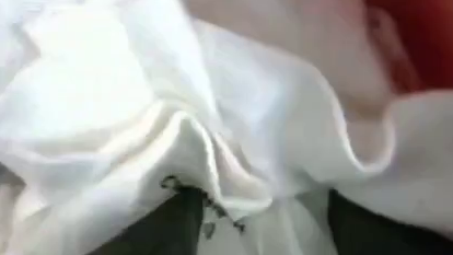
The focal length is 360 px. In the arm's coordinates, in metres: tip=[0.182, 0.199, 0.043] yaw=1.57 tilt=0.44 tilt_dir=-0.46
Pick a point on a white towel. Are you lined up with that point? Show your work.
White towel: pixel (157, 131)
Going straight down, the gripper lands at: (272, 205)
Offset right in the picture ≈ -0.032 m
Offset up in the picture ≈ 0.027 m
Picture right, in the arm's axes = (cos(yaw), sin(yaw)) = (cos(1.57), sin(1.57)) = (0.001, 1.000)
Picture up, in the arm's axes = (-sin(yaw), cos(yaw)) = (-1.000, 0.001)
Move = offset right × picture right + offset up × picture up = -0.032 × (0.001, 1.000) + 0.027 × (-1.000, 0.001) = (-0.027, -0.032) m
Goal = tip + move = (0.182, 0.199) + (-0.027, -0.032) = (0.155, 0.167) m
Length of the move = √((-0.027)² + (-0.032)²) = 0.042 m
Lined up (within 0.02 m)? 0.042 ≥ 0.02, so no
